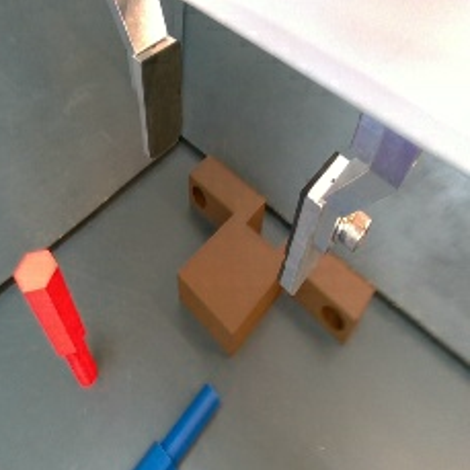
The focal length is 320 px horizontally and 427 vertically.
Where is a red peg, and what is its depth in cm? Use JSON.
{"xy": [37, 276], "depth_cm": 16.9}
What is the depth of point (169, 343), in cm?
26.2
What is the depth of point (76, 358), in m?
0.22
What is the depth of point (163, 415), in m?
0.23
